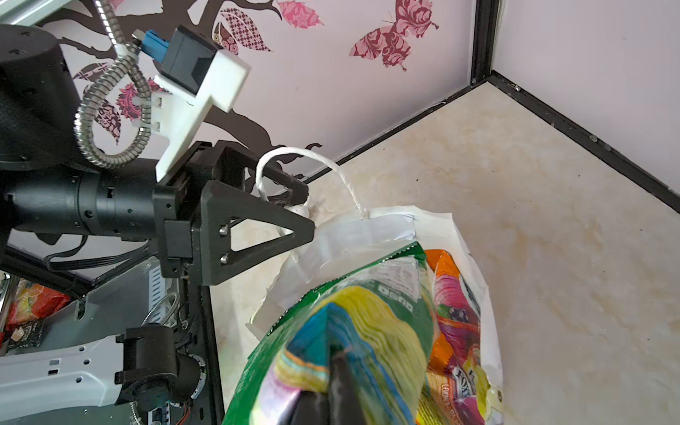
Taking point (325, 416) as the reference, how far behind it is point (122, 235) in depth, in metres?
0.14
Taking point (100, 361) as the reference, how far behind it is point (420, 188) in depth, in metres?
0.22
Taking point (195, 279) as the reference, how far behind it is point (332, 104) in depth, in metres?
0.43
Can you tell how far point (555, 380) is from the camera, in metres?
0.38
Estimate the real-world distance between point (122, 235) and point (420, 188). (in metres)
0.48
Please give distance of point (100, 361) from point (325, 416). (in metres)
0.42
